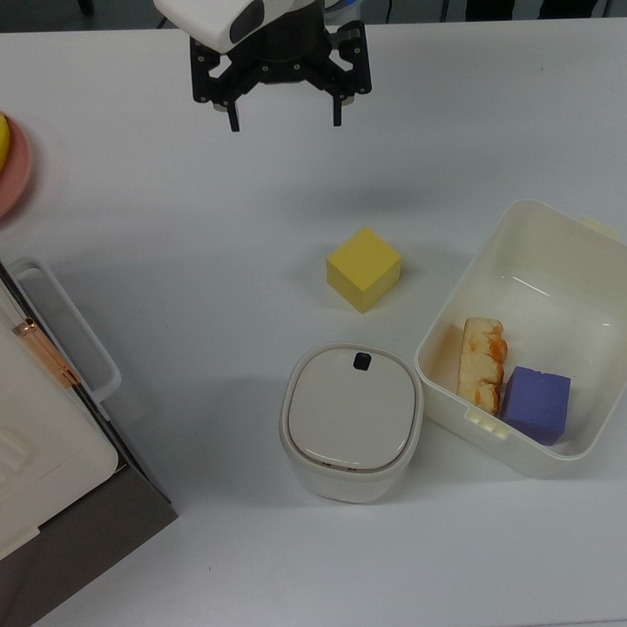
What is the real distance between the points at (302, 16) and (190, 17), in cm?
8.9
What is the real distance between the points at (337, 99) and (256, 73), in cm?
8.3
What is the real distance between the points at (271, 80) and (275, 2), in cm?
12.8
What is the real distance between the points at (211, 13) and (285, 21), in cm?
6.9
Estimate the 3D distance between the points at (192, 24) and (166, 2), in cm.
2.4
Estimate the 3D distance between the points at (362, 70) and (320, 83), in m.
0.037
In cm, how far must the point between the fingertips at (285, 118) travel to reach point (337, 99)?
6.0
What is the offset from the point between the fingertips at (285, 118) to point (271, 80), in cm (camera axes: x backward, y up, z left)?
6.6, 1.5, 0.4
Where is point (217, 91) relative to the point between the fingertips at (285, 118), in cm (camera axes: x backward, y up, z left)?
5.3, 0.9, 5.2
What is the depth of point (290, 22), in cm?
55.3
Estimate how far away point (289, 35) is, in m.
0.565
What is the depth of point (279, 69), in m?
0.632
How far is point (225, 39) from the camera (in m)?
0.506
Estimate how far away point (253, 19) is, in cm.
51.6
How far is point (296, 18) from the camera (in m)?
0.554
